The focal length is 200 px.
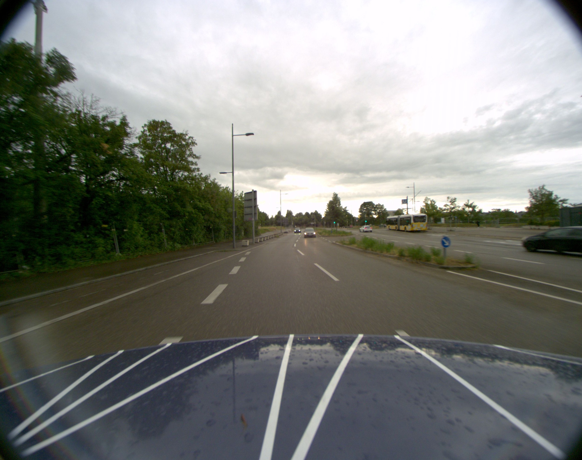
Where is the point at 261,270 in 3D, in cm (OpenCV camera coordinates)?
(-126, 155, 839)

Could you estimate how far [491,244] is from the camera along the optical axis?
17328 millimetres

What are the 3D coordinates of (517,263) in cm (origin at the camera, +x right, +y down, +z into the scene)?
(955, 132, 866)

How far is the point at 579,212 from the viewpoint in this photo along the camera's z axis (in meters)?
18.6

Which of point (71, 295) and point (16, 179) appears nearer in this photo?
point (71, 295)

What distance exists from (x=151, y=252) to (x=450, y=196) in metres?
41.0

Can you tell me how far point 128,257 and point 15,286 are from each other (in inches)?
199

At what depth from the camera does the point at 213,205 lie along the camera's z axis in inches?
724

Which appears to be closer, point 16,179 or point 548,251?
point 16,179

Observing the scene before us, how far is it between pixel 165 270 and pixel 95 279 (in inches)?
88.6

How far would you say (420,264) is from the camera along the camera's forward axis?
7.73m

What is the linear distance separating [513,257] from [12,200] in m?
20.8

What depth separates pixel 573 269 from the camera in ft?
24.9

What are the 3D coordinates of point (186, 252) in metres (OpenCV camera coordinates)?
(-7.32, 1.41, 14.08)

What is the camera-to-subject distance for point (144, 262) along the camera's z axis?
33.6 feet

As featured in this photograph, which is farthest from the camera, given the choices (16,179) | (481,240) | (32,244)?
(481,240)

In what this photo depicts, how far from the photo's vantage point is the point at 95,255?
29.6 ft

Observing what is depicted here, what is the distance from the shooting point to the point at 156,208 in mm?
13335

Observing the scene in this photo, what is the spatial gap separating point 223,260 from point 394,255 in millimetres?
8745

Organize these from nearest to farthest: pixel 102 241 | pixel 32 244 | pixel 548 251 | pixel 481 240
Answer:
pixel 32 244, pixel 102 241, pixel 548 251, pixel 481 240

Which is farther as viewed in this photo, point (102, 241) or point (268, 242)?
point (268, 242)

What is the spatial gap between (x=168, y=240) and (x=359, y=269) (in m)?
13.0

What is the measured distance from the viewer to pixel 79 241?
8668 mm
